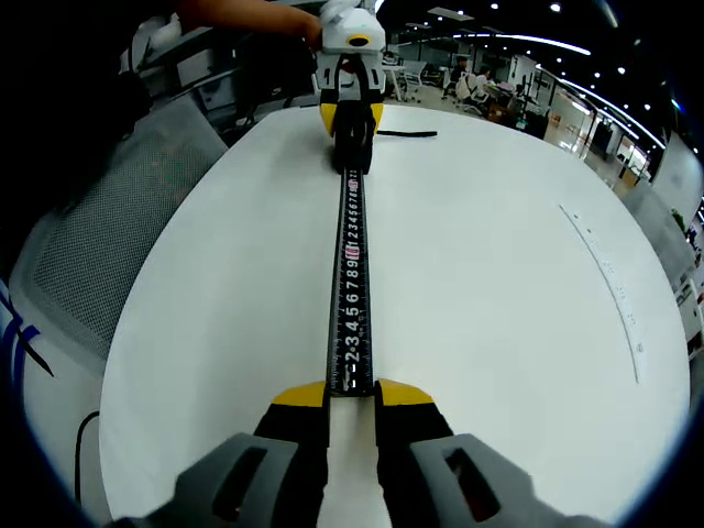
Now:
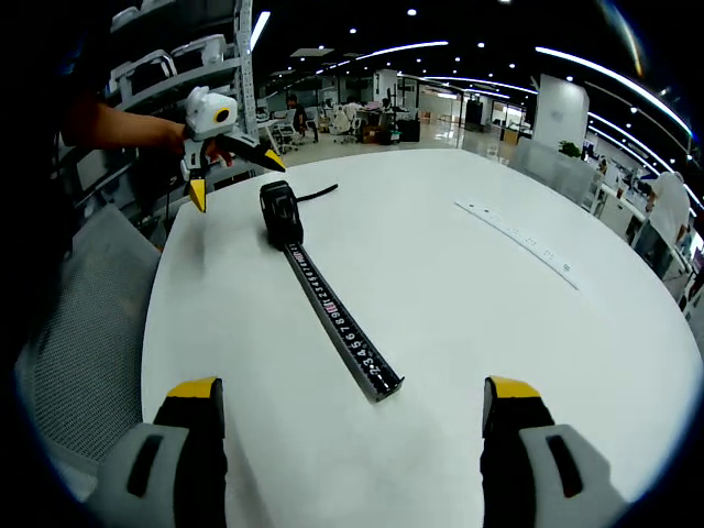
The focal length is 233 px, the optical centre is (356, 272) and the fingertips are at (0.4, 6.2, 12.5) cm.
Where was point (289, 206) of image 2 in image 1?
[361, 127]
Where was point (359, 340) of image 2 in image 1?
[359, 308]
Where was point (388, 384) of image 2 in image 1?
[357, 384]
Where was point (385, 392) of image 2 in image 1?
[347, 391]
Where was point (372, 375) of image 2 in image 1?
[345, 361]
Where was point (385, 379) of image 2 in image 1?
[357, 375]
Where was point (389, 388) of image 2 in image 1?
[355, 390]
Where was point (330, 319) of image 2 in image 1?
[341, 266]
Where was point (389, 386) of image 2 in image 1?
[356, 387]
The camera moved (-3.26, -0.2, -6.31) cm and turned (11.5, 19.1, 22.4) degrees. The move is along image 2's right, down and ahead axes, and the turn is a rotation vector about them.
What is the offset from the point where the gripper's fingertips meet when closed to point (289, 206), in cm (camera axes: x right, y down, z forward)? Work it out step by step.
Same point in image 1: (361, 127)
Lens distortion: significant, but it mostly cancels in the depth
Corrected for the turn = (361, 127) rotated by (-11.5, -19.1, -22.4) degrees = (238, 199)
Shift in x = 238 - 289 = -51 px
Pixels from centre = 238 - 356 = -118 px
Depth = (focal length * move right - pixels from centre * move ahead) / shift = (233 * (-3.26) - (-118) * (-6.31)) / (-51) = (-759.58 - 744.58) / (-51) = -1504.16 / (-51) = 29.5 cm
Right of the camera: about -8.9 cm
Down from the camera: about -8.9 cm
Offset = (right, down, depth) - fingertips = (-8.9, -8.9, 29.5) - (0.4, 6.2, 12.5) = (-9.3, -15.1, 17.0) cm
Between the fingers? no
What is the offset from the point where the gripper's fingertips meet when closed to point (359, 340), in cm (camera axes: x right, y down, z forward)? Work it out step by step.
Same point in image 1: (359, 308)
Lens distortion: small
Corrected for the turn = (359, 308) rotated by (-11.5, -19.1, -22.4) degrees = (304, 372)
Shift in x = 304 - 359 = -55 px
Pixels from centre = 304 - 356 = -52 px
Depth = (focal length * move right - pixels from centre * move ahead) / shift = (233 * (-3.26) - (-52) * (-6.31)) / (-55) = (-759.58 - 328.12) / (-55) = -1087.7 / (-55) = 19.8 cm
Right of the camera: about 0.2 cm
Down from the camera: about 6.0 cm
Offset = (right, down, depth) - fingertips = (0.2, 6.0, 19.8) - (0.4, 6.2, 12.5) = (-0.2, -0.2, 7.3) cm
Between the fingers? no
